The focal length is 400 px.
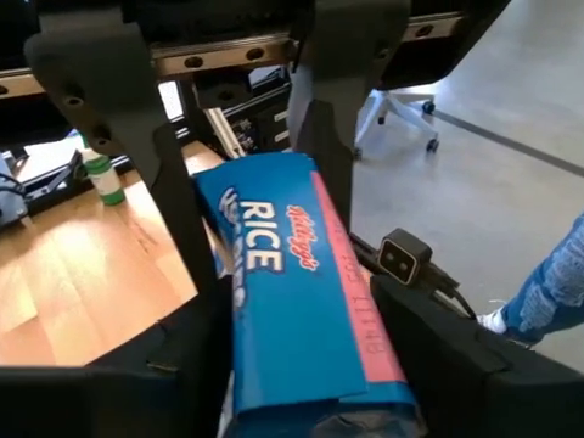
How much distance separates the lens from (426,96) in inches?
88.64

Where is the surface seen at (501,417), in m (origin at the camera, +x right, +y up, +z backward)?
(0.029, -0.028, -0.056)

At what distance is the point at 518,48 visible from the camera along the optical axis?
9.550ft

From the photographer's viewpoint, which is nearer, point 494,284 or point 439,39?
point 439,39

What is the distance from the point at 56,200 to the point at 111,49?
0.574m

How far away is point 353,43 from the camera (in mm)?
112

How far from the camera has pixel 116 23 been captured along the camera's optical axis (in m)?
0.098

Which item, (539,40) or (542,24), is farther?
(542,24)

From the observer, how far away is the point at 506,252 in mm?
1537

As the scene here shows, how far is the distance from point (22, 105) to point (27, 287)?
16.45 inches

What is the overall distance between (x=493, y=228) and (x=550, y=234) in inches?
8.14

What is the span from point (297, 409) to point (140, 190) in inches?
23.26

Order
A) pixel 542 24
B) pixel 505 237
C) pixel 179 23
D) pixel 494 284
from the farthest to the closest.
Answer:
pixel 542 24 → pixel 505 237 → pixel 494 284 → pixel 179 23

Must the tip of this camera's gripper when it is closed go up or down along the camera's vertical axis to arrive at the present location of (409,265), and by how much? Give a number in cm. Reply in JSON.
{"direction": "down", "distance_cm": 2.9}

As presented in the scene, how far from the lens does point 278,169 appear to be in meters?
0.104

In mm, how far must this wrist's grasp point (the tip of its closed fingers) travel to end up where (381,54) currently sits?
77

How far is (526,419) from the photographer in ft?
0.169

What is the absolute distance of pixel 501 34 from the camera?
10.166 ft

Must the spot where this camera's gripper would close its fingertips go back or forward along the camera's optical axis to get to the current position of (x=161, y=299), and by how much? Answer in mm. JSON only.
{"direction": "forward", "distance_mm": 336}

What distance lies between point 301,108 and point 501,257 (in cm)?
160.9

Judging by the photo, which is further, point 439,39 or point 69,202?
point 69,202

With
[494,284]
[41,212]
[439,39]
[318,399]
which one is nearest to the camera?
[318,399]

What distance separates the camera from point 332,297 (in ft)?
0.248

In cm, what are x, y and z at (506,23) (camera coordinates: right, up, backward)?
(171.7, 156.7, -326.4)

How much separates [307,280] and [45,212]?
0.618 meters

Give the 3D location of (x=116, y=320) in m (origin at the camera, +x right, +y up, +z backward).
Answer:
(-0.197, -0.114, -0.427)

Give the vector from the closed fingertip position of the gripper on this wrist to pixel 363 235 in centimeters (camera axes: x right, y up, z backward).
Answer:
(28.4, -4.7, -151.9)
